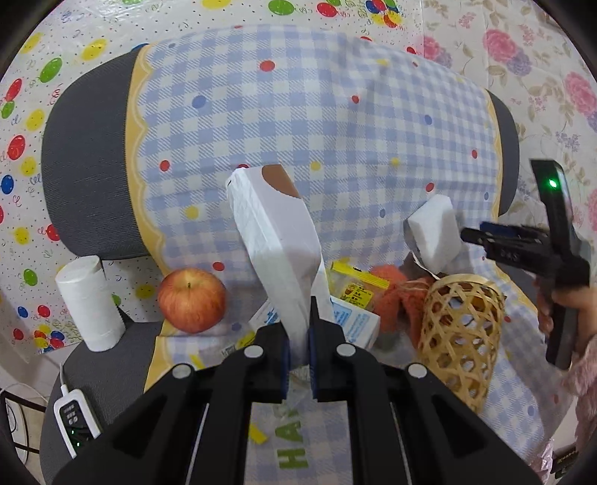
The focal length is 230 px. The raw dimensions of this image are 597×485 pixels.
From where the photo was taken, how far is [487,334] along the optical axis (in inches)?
4.78

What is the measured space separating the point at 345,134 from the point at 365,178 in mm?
56

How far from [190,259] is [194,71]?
0.217 meters

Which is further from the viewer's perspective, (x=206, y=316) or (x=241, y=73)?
(x=206, y=316)

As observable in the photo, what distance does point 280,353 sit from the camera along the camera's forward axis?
7.7cm

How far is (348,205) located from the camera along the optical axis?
252mm

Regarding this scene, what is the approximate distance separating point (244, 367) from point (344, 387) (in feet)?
0.108

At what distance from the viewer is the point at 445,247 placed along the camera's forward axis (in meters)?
0.302

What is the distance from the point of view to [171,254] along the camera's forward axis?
244mm

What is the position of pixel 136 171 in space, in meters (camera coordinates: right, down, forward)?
(-0.170, -0.085, 0.187)

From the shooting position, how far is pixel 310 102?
191 mm

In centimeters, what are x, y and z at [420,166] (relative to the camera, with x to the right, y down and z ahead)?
(16.2, -11.3, 25.7)

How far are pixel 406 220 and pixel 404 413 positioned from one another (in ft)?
0.924

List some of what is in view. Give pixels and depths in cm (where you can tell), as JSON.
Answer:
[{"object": "toilet roll", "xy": [90, 302]}, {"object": "blue-and-white milk carton", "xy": [355, 321], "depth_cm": 18.5}, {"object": "woven bamboo basket", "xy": [459, 325], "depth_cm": 13.5}, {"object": "red apple", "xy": [192, 300], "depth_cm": 22.2}, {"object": "yellow packet", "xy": [351, 284], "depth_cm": 26.3}, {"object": "white paper bag", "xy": [276, 239], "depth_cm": 9.7}]

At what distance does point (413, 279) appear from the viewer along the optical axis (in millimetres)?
312

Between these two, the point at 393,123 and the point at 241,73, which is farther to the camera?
the point at 393,123

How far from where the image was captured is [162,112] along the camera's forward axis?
0.566ft

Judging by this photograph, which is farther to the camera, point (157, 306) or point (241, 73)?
point (157, 306)
